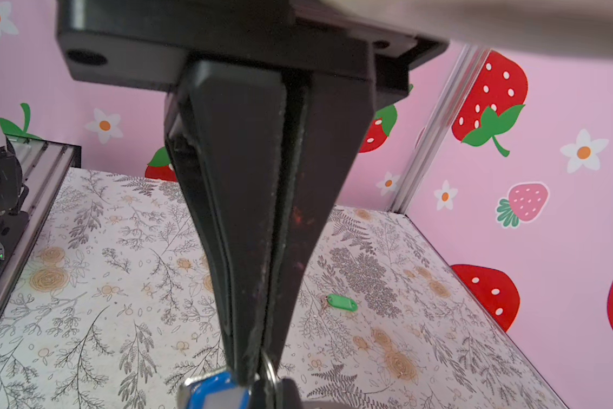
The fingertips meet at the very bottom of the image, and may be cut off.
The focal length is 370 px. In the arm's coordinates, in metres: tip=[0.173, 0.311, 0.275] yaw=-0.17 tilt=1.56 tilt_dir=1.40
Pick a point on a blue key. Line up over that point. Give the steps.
Blue key: pixel (215, 400)
Going straight down, the gripper lands: below the image
Offset right in the image ≈ -0.012 m
Offset up in the image ≈ 0.009 m
Image right, in the arm's axes = (cos(yaw), sin(yaw)) = (cos(-0.17), sin(-0.17)) = (0.986, -0.169)
Image up, in the arm's axes = (-sin(yaw), cos(yaw)) = (0.169, 0.986)
Move = offset right · image right + offset up · image up = -0.012 · (0.986, -0.169) + 0.009 · (0.169, 0.986) = (-0.010, 0.011) m
Target = tip + move = (0.173, 0.311) + (-0.010, 0.011) = (0.163, 0.322) m
Length of the move = √((-0.010)² + 0.011²) = 0.015 m
Lined up before moving (within 0.02 m)? 0.015 < 0.02, so yes
